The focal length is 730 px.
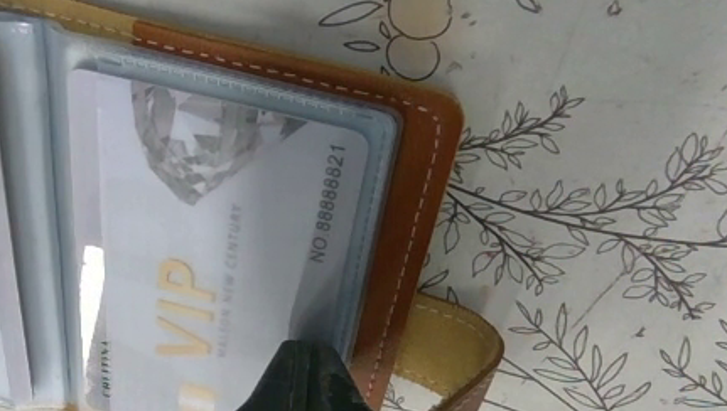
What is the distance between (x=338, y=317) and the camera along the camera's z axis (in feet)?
0.46

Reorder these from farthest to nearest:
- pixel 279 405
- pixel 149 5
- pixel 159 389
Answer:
pixel 159 389 → pixel 149 5 → pixel 279 405

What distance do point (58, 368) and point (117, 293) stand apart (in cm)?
3.0

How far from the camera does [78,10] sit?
0.12 meters

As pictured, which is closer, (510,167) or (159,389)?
(510,167)

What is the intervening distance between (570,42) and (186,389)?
0.343 ft

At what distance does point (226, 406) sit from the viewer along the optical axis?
0.517ft

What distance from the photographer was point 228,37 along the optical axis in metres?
0.12

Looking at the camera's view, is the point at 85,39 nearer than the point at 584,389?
Yes

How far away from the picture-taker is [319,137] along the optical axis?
0.12 m

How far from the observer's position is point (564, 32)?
0.12m

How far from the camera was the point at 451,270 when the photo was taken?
0.14 m

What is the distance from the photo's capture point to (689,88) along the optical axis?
0.12 meters

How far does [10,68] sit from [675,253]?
0.12m

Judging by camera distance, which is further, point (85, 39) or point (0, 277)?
point (0, 277)

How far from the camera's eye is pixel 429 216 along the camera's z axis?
12.9 cm

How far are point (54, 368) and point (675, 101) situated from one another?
0.14 m

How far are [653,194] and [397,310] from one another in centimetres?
4.9

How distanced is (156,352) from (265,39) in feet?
0.23

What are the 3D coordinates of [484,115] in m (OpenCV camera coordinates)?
(0.020, -0.015, 0.125)

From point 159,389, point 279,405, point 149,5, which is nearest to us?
point 279,405

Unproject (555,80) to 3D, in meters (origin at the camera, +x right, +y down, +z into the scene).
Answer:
(0.030, -0.020, 0.120)

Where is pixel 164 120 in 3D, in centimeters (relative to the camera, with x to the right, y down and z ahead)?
(-3.4, -1.5, 12.5)
